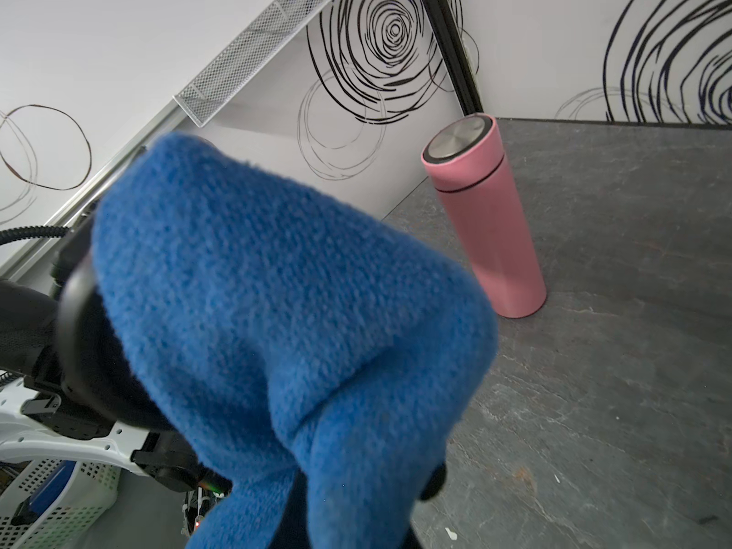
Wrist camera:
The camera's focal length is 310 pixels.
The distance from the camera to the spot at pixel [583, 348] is 33.2 cm.
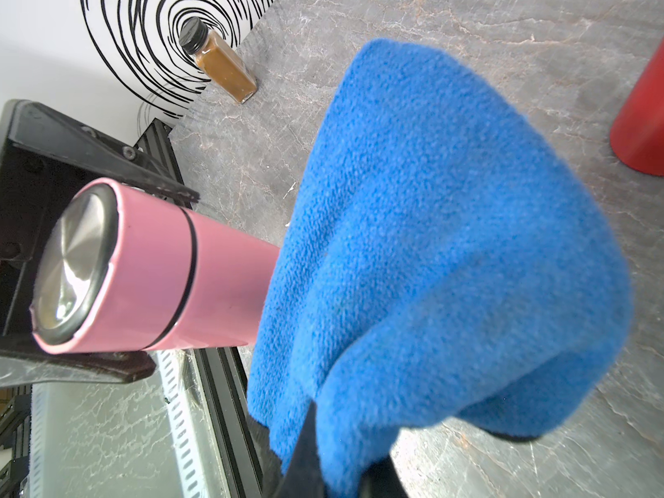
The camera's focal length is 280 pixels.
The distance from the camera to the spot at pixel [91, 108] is 54.0 cm.
